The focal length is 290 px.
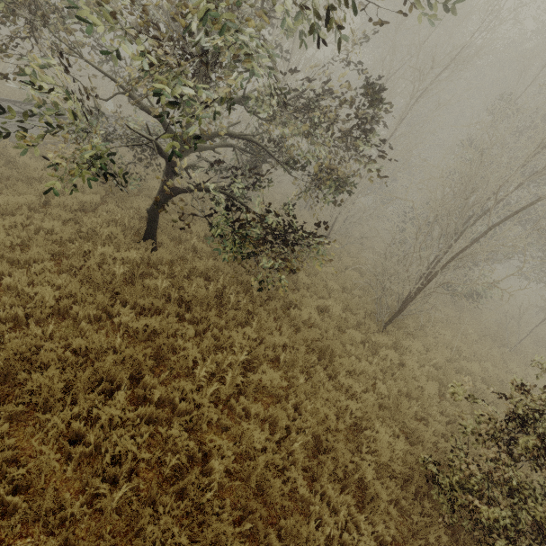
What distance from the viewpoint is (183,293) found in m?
7.18

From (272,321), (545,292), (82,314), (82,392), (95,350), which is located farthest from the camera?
(545,292)

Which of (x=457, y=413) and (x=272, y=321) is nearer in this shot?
(x=457, y=413)

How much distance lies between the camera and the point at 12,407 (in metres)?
4.02

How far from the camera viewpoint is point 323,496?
478cm

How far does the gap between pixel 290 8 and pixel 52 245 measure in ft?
23.7

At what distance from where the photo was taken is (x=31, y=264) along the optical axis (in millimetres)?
6407

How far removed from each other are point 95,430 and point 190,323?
317 centimetres

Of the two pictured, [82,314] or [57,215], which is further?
[57,215]

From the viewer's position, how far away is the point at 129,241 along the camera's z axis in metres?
8.70

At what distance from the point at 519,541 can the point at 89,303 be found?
318 inches

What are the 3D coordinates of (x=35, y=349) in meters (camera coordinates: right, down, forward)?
(-3.97, 1.27, 4.86)

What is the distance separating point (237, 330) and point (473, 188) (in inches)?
306

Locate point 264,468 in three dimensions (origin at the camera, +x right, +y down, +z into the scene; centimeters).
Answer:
(-14, 303, 453)

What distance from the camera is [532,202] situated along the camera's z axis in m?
6.45

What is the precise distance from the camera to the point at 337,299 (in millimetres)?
10723

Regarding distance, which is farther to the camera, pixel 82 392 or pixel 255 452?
pixel 255 452

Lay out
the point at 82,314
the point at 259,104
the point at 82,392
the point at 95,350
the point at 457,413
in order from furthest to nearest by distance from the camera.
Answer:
the point at 259,104, the point at 82,314, the point at 95,350, the point at 457,413, the point at 82,392

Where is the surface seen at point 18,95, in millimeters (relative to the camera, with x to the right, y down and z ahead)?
(-14339, -10005, 16139)

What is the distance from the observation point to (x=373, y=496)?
15.9 feet

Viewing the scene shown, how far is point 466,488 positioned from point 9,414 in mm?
6828

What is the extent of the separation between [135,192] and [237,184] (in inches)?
245

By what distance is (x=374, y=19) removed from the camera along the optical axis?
19527mm
